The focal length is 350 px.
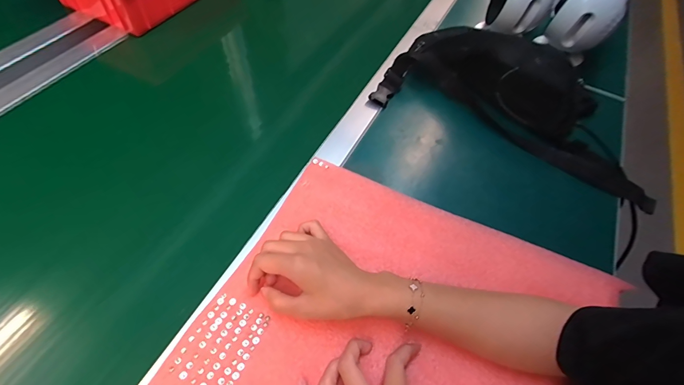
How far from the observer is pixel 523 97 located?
0.504 m

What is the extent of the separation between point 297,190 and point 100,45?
443mm

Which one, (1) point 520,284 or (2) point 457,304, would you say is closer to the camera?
(2) point 457,304

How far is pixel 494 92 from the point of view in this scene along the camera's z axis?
533mm

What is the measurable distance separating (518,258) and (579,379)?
0.415 feet

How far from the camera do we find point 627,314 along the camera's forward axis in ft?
0.920

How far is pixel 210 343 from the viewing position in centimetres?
32.6

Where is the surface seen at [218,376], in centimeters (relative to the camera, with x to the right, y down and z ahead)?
(-10.9, 16.3, 31.2)

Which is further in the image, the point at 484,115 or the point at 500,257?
the point at 484,115

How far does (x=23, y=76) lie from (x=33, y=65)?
2.5 cm

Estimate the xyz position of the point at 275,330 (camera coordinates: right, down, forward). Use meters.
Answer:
(-0.064, 0.132, 0.337)

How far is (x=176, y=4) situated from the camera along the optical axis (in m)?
0.634

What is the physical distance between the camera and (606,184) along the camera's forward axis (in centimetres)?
47.5

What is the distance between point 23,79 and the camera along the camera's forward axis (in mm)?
531

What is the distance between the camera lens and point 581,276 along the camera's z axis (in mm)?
388

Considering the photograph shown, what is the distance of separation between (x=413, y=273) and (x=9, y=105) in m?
0.598

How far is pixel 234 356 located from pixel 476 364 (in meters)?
0.225

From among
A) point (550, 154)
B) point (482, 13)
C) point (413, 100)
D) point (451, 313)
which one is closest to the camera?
point (451, 313)

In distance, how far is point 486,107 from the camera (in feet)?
1.772

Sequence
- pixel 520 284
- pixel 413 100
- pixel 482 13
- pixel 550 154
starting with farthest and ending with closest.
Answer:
1. pixel 482 13
2. pixel 413 100
3. pixel 550 154
4. pixel 520 284

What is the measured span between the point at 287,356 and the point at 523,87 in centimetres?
46.0

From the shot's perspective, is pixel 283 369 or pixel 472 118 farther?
pixel 472 118

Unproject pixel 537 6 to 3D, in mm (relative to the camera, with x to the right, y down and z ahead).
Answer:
(332, -315, 600)
